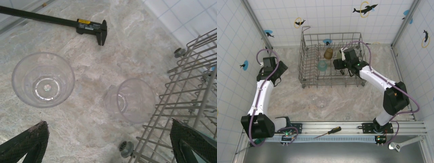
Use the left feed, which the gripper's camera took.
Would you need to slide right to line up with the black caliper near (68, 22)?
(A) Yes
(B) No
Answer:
B
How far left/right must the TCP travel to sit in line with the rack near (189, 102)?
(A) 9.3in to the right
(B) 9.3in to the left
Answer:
A
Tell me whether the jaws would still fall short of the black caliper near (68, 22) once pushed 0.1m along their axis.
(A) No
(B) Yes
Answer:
B
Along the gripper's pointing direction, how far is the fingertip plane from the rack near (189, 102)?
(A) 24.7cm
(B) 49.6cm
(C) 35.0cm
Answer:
A
